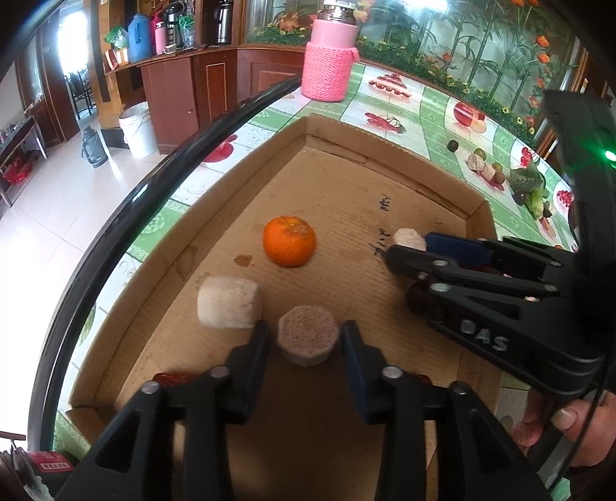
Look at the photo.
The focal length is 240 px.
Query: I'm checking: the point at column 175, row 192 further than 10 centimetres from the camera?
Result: yes
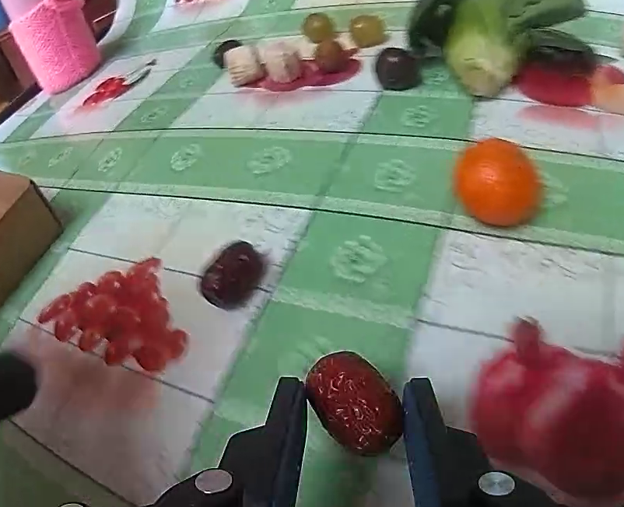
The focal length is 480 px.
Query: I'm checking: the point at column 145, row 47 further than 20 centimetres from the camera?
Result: yes
